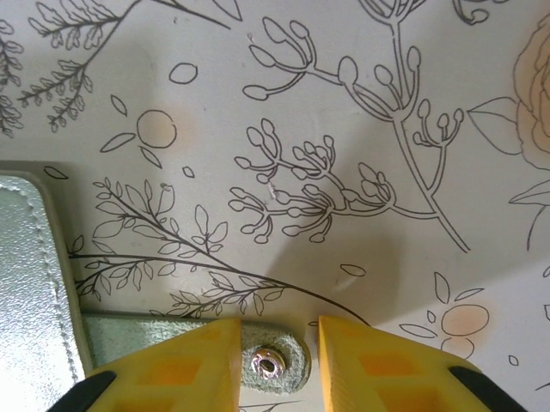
Estimate the distance between the camera and pixel (462, 338). (Unit: centimeters) Leave out the unit. 9.4
Estimate the camera's range to pixel (365, 80). (Unit: centimeters) Leave out the unit. 7.1
Between pixel (423, 148) and pixel (100, 148), what's the distance (centimeters)? Leave out the unit. 7.4
What distance is pixel (423, 148) from the camera at (centimeters)? Leave out the unit. 7.6
camera to pixel (287, 278) distance pls
(Unit: centimeters) Leave out the unit. 8.8
Is pixel (125, 220) in excess of 5 cm from the lens? Return a boolean. True
Is pixel (519, 183) at less than 20 cm from the camera? Return a boolean. True
